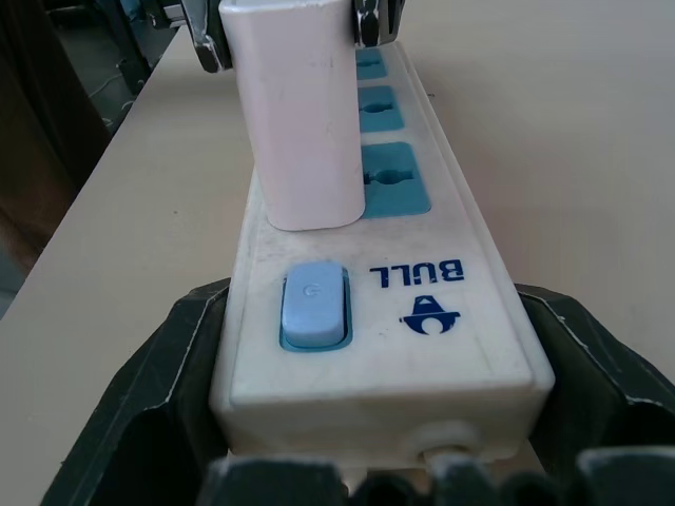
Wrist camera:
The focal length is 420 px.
Find the power strip. Give the pixel, then the depth in metres.

x=368, y=284, 0.079 metres

